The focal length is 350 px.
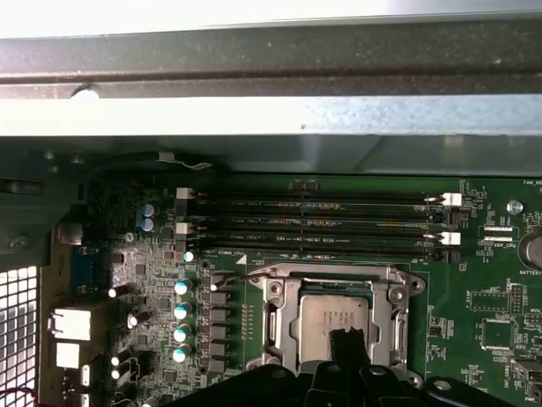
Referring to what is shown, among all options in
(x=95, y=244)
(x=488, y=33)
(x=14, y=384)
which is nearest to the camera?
(x=488, y=33)

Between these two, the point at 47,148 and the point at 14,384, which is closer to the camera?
the point at 47,148

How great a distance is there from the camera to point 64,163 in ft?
0.54

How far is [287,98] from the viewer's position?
0.06m

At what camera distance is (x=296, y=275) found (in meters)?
0.21

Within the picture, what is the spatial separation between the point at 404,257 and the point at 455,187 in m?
0.05

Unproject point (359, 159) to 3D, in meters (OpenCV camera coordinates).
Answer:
(0.039, -0.019, 0.155)

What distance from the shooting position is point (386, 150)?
0.13m

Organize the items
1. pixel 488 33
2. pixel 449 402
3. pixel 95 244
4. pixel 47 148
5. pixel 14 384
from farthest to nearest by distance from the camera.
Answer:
pixel 95 244
pixel 14 384
pixel 47 148
pixel 449 402
pixel 488 33

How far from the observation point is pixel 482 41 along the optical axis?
56 millimetres

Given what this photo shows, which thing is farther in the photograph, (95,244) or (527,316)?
(95,244)

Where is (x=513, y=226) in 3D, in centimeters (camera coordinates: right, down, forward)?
(13.6, 1.3, 19.4)

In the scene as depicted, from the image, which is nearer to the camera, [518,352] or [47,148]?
[47,148]

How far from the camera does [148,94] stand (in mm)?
64

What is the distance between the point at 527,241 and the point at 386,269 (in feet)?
0.25

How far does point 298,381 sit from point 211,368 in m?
0.12

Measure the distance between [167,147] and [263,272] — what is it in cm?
9.1

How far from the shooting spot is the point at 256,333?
210 mm

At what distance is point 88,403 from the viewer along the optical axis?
207 mm

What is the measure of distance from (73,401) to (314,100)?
240 mm

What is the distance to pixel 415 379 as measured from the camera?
7.84 inches

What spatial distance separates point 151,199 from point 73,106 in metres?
0.16

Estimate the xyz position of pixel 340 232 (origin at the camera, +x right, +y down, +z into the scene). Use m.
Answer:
(0.041, 0.017, 0.204)
